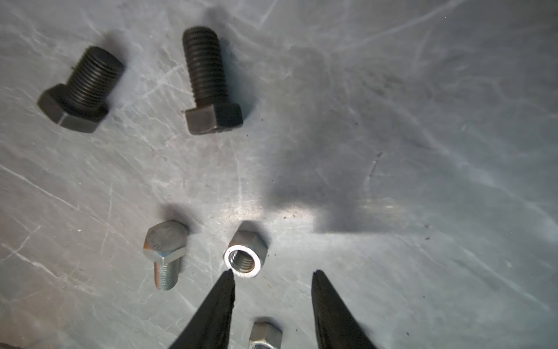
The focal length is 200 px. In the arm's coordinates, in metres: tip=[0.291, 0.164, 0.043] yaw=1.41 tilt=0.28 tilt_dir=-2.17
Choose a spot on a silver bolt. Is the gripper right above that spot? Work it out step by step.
Silver bolt: at (164, 256)
Spot straight below the gripper: (282, 239)
Gap right in the image ~ -0.066 m
Gap up in the image ~ -0.007 m
Image right, in the arm's axes = (cos(yaw), sin(yaw)) = (cos(1.41), sin(1.41)) = (0.160, 0.987)
Image up, in the arm's axes = (-sin(yaw), cos(yaw)) = (-0.987, 0.160)
Move = gap right * image right + gap up * image up = -0.066 * (0.160, 0.987) + (-0.007) * (-0.987, 0.160) = (-0.004, -0.066) m
New position = tip + move = (0.291, 0.164) + (-0.004, -0.066) = (0.287, 0.098) m
Length of the move = sqrt((-0.004)**2 + (-0.066)**2) = 0.066 m
Lined up (within 0.02 m)? 0.066 >= 0.02, so no
